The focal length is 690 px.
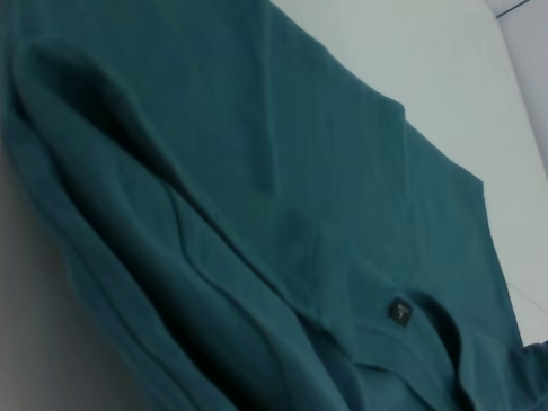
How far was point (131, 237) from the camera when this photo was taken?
252 millimetres

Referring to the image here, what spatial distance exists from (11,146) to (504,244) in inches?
22.72

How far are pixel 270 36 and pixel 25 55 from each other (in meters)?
0.212

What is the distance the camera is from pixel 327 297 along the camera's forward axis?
36.7 cm

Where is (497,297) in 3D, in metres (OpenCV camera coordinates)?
(0.195, 0.081, 0.615)

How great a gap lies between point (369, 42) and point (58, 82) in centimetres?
40.1

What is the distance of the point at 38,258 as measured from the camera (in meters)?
0.238

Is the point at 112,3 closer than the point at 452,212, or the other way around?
the point at 112,3

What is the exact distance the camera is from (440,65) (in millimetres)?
778

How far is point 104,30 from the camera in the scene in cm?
31.4

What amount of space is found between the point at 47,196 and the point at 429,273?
33.6cm

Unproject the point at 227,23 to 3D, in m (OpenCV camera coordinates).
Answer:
(-0.028, -0.108, 0.407)

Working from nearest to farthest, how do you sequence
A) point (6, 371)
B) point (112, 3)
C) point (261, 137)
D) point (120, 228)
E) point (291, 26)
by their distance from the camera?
point (6, 371), point (120, 228), point (112, 3), point (261, 137), point (291, 26)

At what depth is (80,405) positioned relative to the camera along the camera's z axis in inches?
9.04

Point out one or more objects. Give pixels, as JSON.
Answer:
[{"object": "shirt", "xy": [224, 232]}, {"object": "label", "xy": [401, 310]}]

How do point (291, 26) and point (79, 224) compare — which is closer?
point (79, 224)

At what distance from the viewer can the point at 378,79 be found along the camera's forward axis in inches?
23.53

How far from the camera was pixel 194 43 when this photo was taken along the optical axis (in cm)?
37.1
